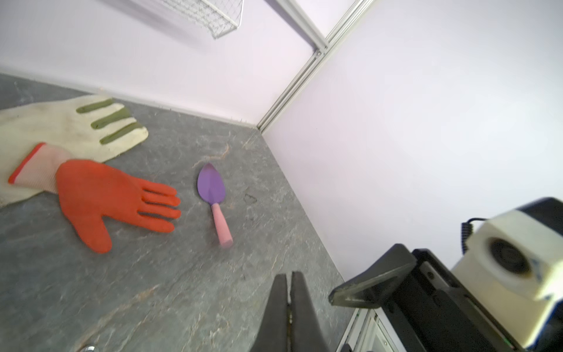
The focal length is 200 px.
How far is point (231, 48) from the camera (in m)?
0.55
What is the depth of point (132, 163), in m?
0.40
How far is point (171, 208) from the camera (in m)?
0.40
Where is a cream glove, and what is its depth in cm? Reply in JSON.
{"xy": [88, 125], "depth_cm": 37.0}
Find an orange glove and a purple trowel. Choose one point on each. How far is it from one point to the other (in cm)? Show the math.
Orange glove: pixel (98, 191), depth ≈ 31.0 cm
Purple trowel: pixel (210, 181), depth ≈ 49.2 cm
Offset in the image plane ≈ 10.7 cm
Depth offset = 49.2 - 31.0 = 18.2 cm
Distance = √(offset in the image plane² + depth offset²) = √(10.7² + 18.2²) = 21.1 cm
